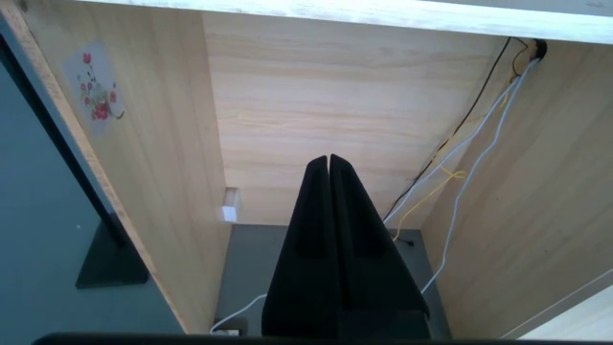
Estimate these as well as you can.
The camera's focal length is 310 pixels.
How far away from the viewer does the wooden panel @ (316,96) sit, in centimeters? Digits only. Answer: 79.1
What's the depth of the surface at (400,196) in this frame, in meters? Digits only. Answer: 1.071
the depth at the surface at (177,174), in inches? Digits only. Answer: 22.5
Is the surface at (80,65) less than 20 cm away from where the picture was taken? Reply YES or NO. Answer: NO.
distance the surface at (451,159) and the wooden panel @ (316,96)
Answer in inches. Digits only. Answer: 18.2
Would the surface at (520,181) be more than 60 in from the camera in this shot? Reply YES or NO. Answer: NO.
